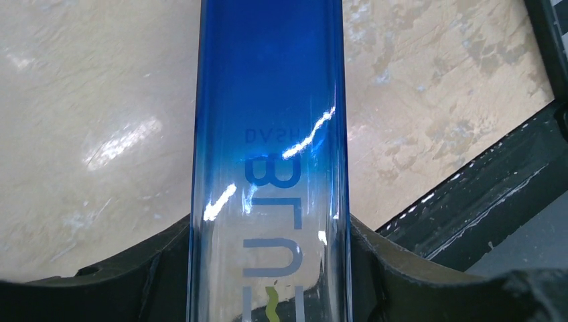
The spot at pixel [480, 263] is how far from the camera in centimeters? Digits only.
35.2
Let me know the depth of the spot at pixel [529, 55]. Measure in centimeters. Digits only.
34.1
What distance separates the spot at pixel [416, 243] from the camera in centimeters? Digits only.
32.9
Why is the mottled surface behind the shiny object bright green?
It isn't green; the mottled surface is a cream or beige colour.
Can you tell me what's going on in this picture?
A shiny, see-through object that fades from deep blue to clear sits between the black fingers of a gripper, with large lettering down its front. Behind it is a glossy, cream-coloured mottled surface with light reflecting off it. A black edge or frame runs along the right side, with a grey area beyond it.
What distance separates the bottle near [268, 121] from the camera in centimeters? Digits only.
10.8
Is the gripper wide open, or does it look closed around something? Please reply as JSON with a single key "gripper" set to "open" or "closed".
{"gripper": "closed"}
